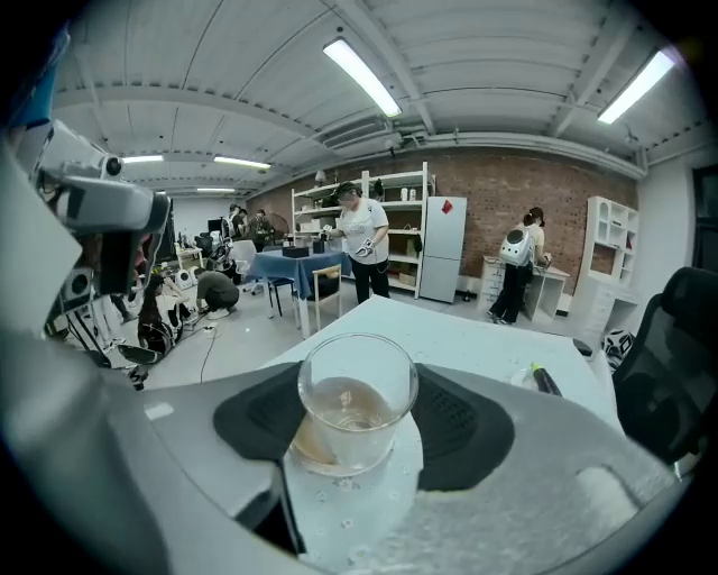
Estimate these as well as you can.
[request] Report the depth value at the surface at x=481, y=267. Answer in a sentence.
[reply] It's 7.9 feet away.
[request] For this image, determine the depth of the surface at x=486, y=251. Answer in a sentence.
[reply] It's about 7.6 feet away.
[request] Tell me the distance between the camera and the surface at x=495, y=163. Tell me briefly.
[reply] 6.2 feet or so.
[request] Could you work out the distance between the surface at x=481, y=267 and the surface at x=487, y=149? Tell me briefly.
[reply] Just about 6.3 feet.
[request] Could you estimate how far the surface at x=487, y=149 is from the camera? Tell me briefly.
[reply] Somewhere near 6.2 feet.
[request] Tell me if the surface at x=420, y=293 is nearer to the camera than 14 feet.
[reply] yes
[request] how far apart the surface at x=250, y=286 and the surface at x=495, y=163
Tell me briefly.
[reply] Just about 14.9 feet.
[request] distance camera the surface at x=250, y=286
Tell me briefly.
[reply] Approximately 9.0 feet.
